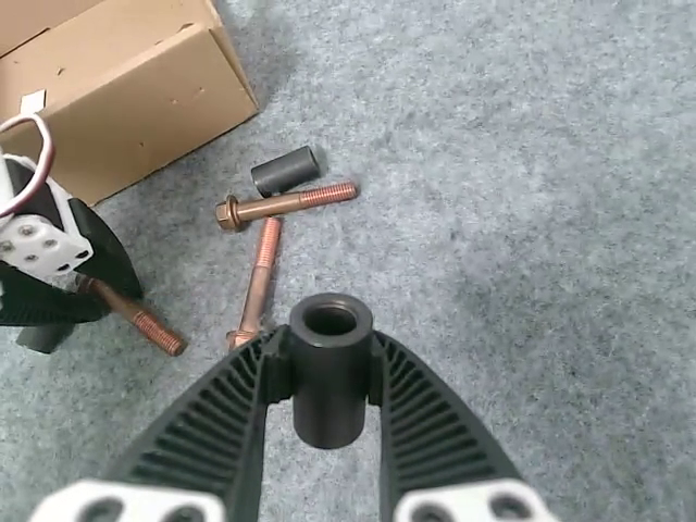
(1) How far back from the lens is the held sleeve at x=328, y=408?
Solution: roughly 120 millimetres
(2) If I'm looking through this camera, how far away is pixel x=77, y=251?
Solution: roughly 209 millimetres
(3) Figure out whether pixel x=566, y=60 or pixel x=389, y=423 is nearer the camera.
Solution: pixel x=389, y=423
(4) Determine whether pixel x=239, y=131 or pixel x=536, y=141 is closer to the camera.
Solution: pixel x=536, y=141
